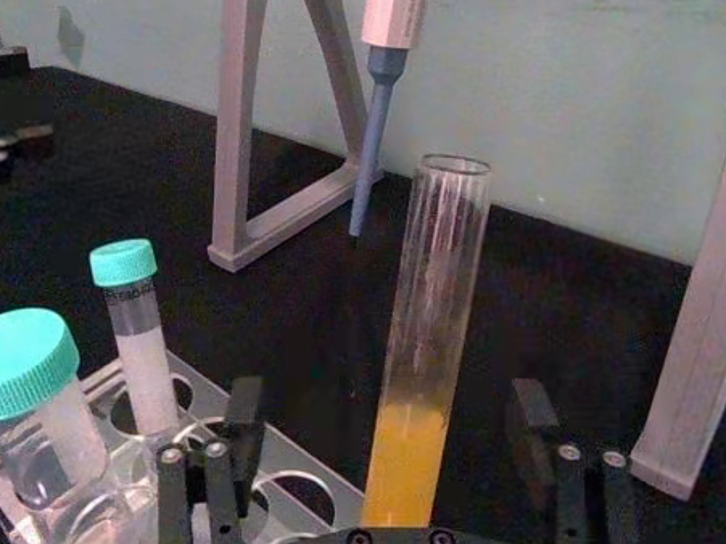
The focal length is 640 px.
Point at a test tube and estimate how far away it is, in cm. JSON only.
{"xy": [449, 201], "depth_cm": 13.4}
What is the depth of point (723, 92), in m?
0.35
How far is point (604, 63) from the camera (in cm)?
38.8
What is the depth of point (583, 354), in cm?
33.9
